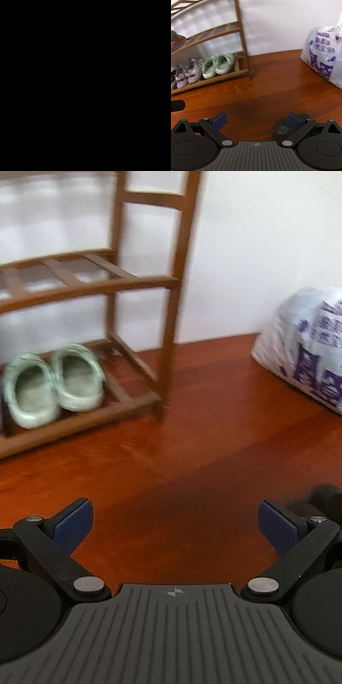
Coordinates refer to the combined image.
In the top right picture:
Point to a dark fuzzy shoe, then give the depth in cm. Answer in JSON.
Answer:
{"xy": [282, 129], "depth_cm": 27.5}

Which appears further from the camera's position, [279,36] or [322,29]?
[279,36]

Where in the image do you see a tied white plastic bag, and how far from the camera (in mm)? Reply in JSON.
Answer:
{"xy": [333, 58], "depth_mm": 315}

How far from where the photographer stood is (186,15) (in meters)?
0.373

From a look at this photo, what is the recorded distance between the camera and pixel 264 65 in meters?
0.566

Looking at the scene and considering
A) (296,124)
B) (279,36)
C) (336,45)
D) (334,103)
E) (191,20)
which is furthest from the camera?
(279,36)

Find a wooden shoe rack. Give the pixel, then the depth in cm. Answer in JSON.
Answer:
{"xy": [242, 42], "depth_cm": 36.0}

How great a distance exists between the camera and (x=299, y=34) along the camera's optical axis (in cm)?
59.1

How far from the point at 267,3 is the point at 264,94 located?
0.496 m

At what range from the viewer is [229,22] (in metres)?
0.480

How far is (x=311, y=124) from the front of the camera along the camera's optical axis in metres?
0.075

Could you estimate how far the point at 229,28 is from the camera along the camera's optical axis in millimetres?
384

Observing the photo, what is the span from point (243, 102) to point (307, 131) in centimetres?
35.3

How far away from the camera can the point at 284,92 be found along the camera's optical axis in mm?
418

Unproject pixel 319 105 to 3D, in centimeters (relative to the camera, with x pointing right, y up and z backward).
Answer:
(25.3, -7.9, -34.6)

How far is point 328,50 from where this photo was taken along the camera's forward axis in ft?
1.044

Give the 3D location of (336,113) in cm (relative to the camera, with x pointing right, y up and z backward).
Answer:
(31.7, -11.0, -30.6)

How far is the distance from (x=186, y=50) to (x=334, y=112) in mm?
858

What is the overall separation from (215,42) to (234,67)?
22.7 centimetres

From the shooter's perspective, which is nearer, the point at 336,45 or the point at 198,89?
the point at 336,45
